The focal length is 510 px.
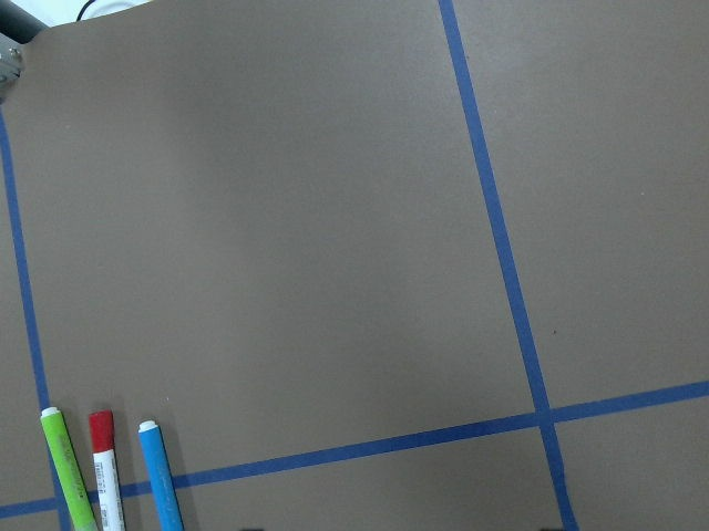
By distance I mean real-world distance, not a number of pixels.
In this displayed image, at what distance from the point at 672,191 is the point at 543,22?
155 mm

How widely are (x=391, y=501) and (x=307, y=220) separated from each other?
0.723 ft

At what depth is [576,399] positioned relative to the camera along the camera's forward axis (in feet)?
1.175

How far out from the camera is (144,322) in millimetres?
421

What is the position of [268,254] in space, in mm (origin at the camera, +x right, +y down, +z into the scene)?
(-68, -7, 405)

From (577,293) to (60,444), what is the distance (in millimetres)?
422

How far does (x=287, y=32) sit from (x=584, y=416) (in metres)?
0.370

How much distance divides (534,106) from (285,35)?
205 millimetres

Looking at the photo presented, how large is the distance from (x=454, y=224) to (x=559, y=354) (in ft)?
0.392

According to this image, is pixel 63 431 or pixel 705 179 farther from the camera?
pixel 63 431

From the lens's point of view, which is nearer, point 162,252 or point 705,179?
point 705,179

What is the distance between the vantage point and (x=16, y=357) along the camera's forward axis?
44.0 centimetres

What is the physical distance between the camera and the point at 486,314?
373 mm

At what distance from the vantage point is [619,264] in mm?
359

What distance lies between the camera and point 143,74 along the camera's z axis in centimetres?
43.6

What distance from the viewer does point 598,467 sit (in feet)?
1.156

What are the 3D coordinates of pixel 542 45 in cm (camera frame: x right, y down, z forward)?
(13.9, -16.2, 37.9)

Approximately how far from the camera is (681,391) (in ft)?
1.137

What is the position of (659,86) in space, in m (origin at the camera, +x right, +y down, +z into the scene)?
(0.217, -0.126, 0.362)

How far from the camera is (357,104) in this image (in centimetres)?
40.1
